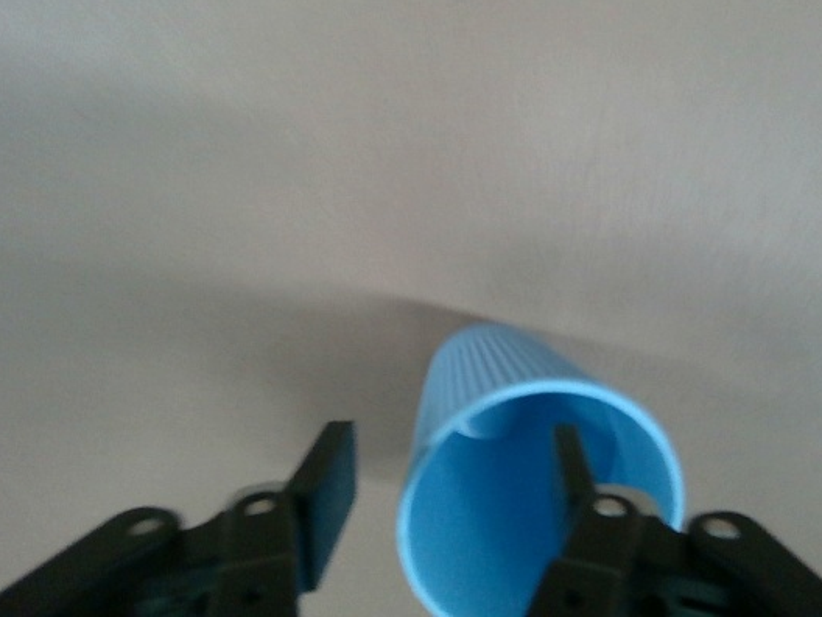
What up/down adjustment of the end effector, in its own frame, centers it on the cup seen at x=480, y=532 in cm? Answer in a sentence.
I'd say 3.2 cm down.
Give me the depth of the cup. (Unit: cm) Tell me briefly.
Close to 19.5 cm.
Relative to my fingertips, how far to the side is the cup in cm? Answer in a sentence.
It's 0.8 cm to the right.
